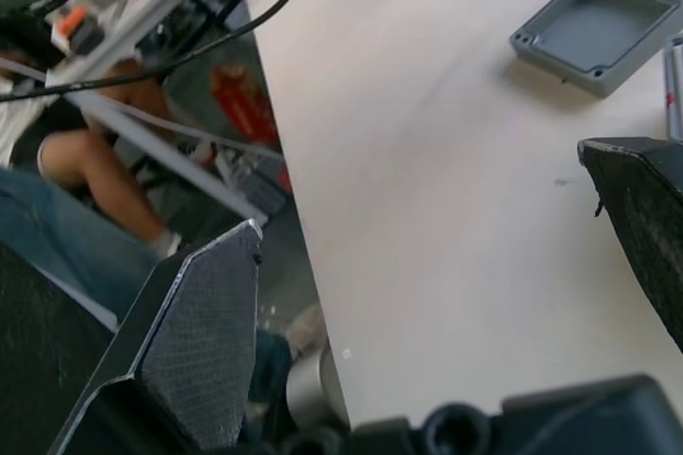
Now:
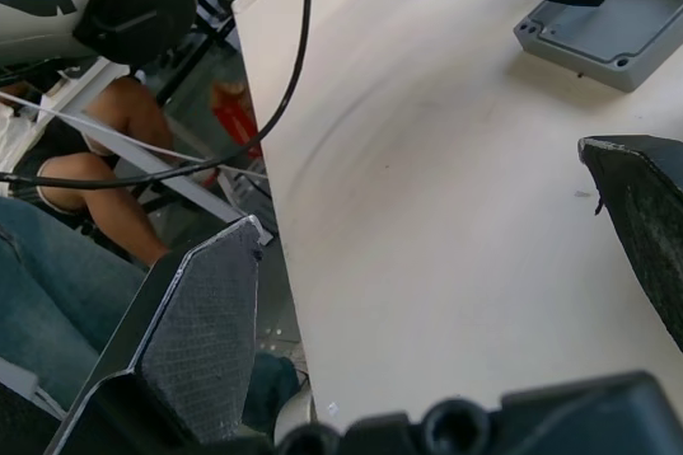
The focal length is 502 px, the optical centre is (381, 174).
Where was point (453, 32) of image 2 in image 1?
[455, 36]
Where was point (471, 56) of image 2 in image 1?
[470, 59]
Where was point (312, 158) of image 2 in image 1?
[326, 143]
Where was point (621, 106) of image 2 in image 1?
[596, 109]
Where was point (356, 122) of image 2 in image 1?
[366, 113]
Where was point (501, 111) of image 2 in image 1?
[495, 109]
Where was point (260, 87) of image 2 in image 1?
[276, 76]
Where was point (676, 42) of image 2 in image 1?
[643, 57]
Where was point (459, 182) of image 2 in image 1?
[457, 169]
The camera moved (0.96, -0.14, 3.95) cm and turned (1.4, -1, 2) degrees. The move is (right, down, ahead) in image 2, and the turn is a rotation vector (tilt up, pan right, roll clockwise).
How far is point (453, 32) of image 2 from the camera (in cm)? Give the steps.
Match in image 1: (455, 36)
Lens distortion: small
Corrected for the turn = (455, 36) rotated by (-1.4, 1, -2) degrees = (459, 46)
Parallax in y = 46 - 32 = 14 px
Pixels from centre = 46 - 174 = -128 px
Depth = (focal length * move down - pixels from centre * move ahead) / parallax = (502 * (-0.14) - (-128) * 3.95) / 14 = (-70.28 - (-505.6)) / 14 = 435.32 / 14 = 31.1 cm
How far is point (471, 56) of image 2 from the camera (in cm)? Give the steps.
Match in image 1: (470, 59)
Lens distortion: small
Corrected for the turn = (470, 59) rotated by (-1.4, 1, -2) degrees = (475, 68)
Parallax in y = 68 - 56 = 12 px
Pixels from centre = 68 - 174 = -106 px
Depth = (focal length * move down - pixels from centre * move ahead) / parallax = (502 * (-0.14) - (-106) * 3.95) / 12 = (-70.28 - (-418.7)) / 12 = 348.42 / 12 = 29.0 cm
